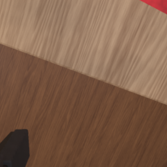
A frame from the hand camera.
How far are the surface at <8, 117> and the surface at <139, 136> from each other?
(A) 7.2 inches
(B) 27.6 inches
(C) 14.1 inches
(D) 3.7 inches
(B) 27.6 inches
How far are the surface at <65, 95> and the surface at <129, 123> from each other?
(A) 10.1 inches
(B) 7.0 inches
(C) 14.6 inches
(C) 14.6 inches
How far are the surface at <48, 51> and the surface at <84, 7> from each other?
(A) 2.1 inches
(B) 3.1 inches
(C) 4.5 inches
(A) 2.1 inches
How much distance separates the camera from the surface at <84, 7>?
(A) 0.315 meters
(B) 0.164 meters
(B) 0.164 meters
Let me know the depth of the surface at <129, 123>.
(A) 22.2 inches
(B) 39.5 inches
(B) 39.5 inches
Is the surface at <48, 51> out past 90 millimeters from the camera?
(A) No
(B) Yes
(B) Yes
